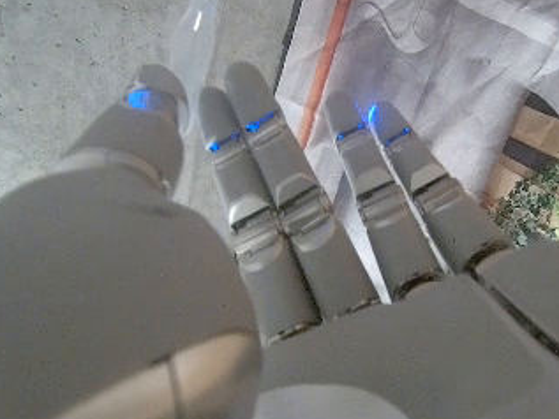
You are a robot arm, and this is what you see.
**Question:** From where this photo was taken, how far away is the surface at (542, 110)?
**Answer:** about 56 centimeters

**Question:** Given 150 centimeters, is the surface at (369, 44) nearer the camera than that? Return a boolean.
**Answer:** true

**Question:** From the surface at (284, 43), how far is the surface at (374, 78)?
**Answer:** about 30 centimeters

